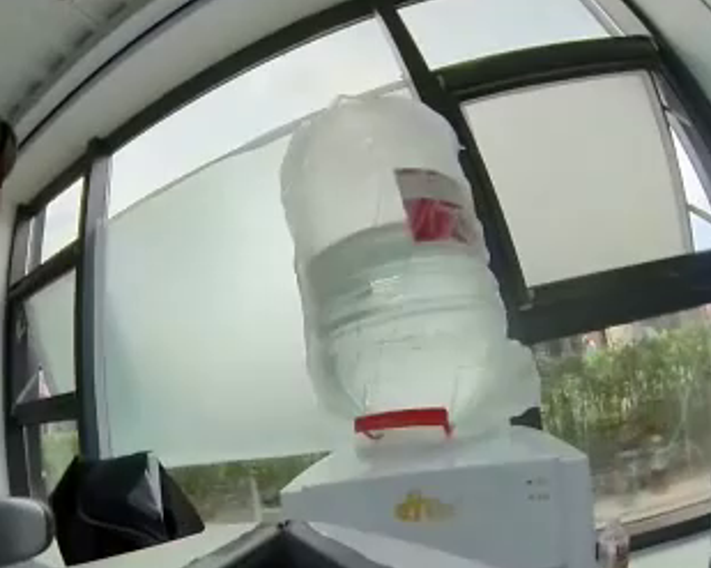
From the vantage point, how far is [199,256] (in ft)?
4.424

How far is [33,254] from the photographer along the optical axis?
1.824 meters

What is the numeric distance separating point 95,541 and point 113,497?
0.404 ft

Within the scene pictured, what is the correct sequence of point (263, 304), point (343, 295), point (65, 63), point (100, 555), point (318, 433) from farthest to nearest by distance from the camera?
point (65, 63) → point (263, 304) → point (318, 433) → point (100, 555) → point (343, 295)

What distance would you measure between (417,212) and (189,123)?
1.666 metres

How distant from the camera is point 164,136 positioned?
1632 millimetres

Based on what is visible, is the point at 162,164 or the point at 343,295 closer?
the point at 343,295

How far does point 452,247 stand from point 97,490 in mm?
876

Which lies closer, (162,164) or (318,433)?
(318,433)

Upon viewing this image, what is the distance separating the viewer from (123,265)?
58.06 inches

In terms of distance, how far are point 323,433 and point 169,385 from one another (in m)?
0.692

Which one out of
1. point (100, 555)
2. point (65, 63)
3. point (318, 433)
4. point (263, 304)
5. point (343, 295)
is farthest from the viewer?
point (65, 63)

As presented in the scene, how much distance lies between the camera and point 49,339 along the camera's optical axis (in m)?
1.578

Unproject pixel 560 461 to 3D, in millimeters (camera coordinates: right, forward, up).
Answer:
(184, 263, -144)

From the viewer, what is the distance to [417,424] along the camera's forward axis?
13.55 inches

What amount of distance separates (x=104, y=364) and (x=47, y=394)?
66.5 centimetres

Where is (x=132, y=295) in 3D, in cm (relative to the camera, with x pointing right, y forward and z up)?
(-102.6, 140.9, -2.3)

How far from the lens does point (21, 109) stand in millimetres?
1488

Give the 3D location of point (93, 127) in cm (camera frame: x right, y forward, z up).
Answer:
(-145.3, 163.0, 98.1)

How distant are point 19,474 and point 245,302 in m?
1.932

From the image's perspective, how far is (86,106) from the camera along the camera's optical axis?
1.490m

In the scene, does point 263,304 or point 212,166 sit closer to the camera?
point 263,304

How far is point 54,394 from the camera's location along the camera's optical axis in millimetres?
1455
